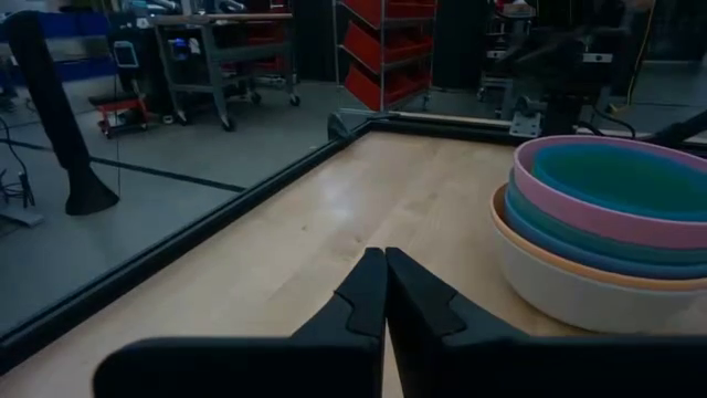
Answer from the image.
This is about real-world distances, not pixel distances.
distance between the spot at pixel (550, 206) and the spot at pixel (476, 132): 50.0 centimetres
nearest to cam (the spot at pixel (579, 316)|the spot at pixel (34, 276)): the spot at pixel (579, 316)
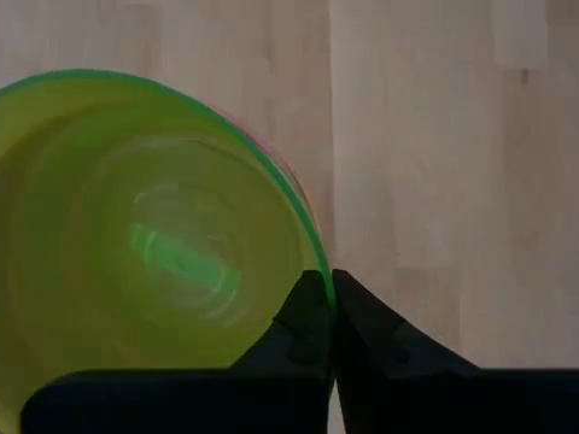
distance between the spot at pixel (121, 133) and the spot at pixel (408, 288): 21.7 centimetres
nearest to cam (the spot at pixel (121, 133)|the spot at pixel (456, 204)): the spot at pixel (121, 133)
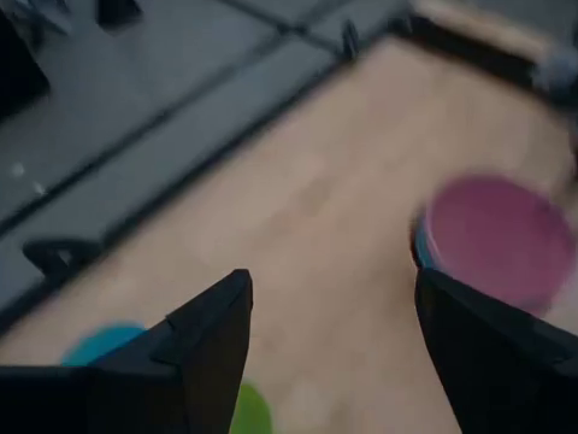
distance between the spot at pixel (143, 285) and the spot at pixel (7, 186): 145.6 centimetres
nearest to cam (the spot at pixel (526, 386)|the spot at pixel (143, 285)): the spot at pixel (526, 386)
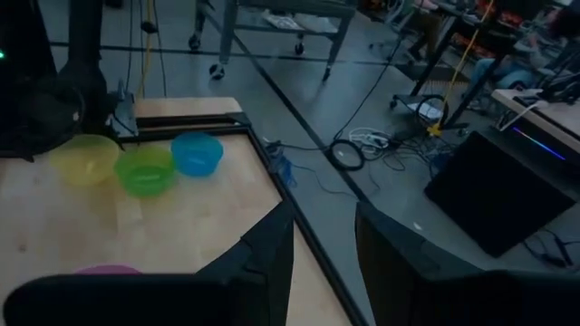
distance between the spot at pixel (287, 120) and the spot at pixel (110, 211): 190.5 centimetres
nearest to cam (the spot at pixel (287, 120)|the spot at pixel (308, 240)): the spot at pixel (308, 240)
